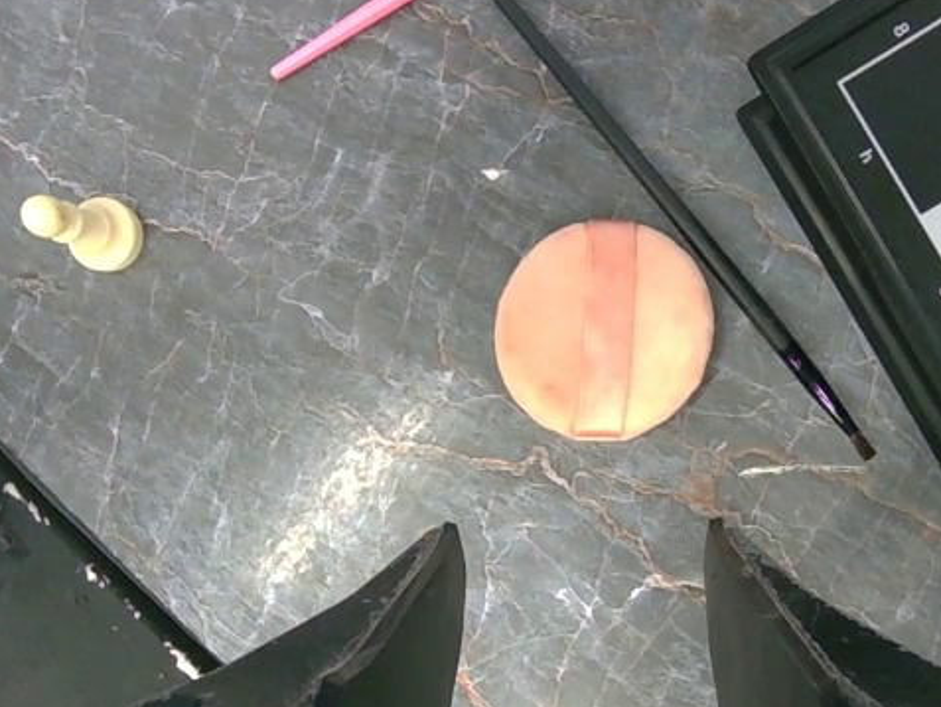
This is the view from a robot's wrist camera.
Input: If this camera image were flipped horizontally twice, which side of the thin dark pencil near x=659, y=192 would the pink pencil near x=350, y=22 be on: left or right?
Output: Left
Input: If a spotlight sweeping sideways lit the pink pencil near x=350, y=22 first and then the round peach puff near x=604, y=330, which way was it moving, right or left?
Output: Right
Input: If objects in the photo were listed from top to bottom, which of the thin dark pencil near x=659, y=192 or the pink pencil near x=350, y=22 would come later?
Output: The thin dark pencil
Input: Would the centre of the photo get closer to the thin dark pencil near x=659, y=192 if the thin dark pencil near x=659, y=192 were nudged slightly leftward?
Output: Yes
